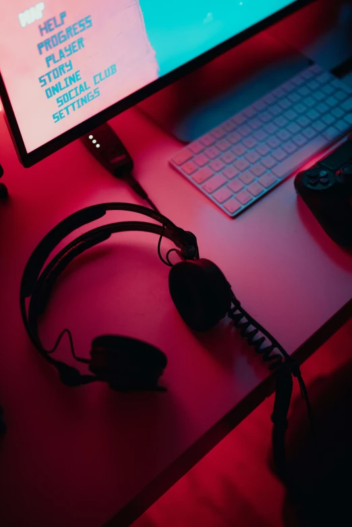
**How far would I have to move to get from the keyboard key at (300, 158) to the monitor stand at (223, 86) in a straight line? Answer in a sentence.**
The direct distance between the keyboard key at (300, 158) and the monitor stand at (223, 86) works out to 16.7 cm.

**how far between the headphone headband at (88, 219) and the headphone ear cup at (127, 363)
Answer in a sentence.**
The estimated distance from the headphone ear cup at (127, 363) to the headphone headband at (88, 219) is 18.7 cm.

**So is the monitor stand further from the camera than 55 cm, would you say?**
yes

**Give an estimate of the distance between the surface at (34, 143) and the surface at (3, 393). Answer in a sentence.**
The surface at (34, 143) and the surface at (3, 393) sit about 27.4 cm from each other.

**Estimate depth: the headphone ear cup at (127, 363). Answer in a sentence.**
The depth of the headphone ear cup at (127, 363) is 67.2 cm.

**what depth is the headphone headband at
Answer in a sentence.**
Measured from the camera, the headphone headband is 78.8 cm away.

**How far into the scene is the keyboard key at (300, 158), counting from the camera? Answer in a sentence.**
The camera is separated from the keyboard key at (300, 158) by 89.2 cm.

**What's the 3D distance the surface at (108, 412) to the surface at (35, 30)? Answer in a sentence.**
As the crow flies, the surface at (108, 412) to the surface at (35, 30) is 39.2 cm.

